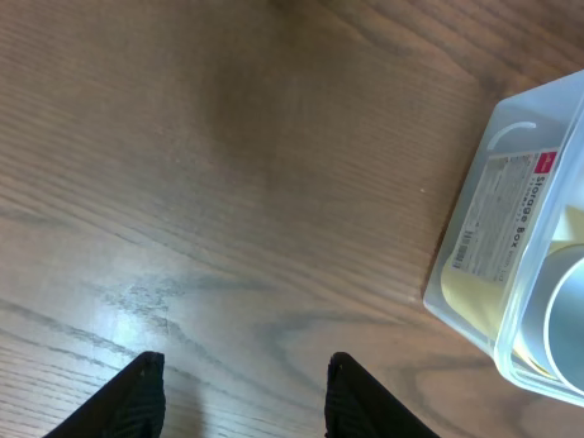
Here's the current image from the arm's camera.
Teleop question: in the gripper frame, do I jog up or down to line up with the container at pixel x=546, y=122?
up
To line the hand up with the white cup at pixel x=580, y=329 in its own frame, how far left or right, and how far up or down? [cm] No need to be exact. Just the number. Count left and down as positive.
(-18, 7)
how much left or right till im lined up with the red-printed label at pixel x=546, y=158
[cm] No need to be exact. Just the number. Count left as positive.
-15
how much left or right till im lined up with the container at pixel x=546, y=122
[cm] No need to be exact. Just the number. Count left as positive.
-16
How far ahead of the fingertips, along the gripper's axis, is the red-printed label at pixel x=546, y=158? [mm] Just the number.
128
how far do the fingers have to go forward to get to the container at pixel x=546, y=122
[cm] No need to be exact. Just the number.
15
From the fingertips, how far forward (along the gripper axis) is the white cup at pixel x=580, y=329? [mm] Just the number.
96
